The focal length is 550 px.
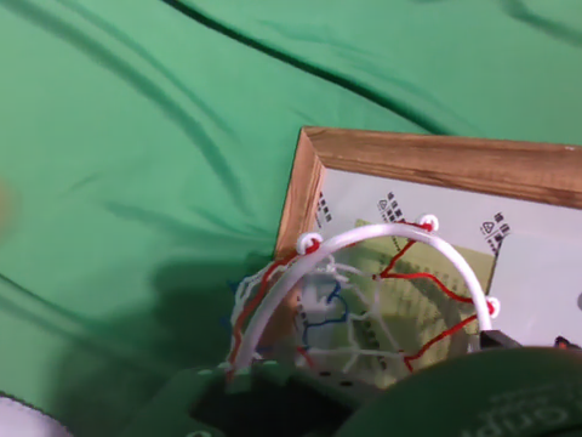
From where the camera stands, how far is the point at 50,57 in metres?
0.377

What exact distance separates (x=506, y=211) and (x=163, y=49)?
261 millimetres

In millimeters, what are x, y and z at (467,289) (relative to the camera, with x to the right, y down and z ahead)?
(98, 40, 305)

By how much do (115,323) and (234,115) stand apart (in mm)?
180

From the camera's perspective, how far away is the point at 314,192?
1.387 feet

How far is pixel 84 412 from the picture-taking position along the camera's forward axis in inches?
16.27

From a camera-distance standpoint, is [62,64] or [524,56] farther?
[524,56]

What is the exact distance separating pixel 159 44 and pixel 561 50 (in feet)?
1.169

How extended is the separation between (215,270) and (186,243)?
3.2cm

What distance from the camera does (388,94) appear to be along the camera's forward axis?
1.470ft

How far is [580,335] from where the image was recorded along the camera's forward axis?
0.258m

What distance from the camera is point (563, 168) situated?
27.1cm

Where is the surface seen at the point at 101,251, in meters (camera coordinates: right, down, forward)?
(-0.139, 0.024, 0.403)

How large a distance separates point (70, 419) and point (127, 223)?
0.152m

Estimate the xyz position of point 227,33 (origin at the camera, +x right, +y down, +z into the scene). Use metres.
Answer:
(-0.047, -0.138, 0.411)

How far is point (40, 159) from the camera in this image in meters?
0.384

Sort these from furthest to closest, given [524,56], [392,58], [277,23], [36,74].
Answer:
[524,56] → [392,58] → [277,23] → [36,74]

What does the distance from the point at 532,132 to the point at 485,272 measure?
0.828 ft

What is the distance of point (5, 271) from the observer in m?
0.385

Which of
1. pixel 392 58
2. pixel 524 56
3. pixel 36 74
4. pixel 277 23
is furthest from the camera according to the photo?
pixel 524 56

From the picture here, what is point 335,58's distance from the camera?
42.6 cm

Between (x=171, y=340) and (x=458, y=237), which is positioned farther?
(x=171, y=340)

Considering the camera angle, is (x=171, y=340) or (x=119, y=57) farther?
(x=171, y=340)
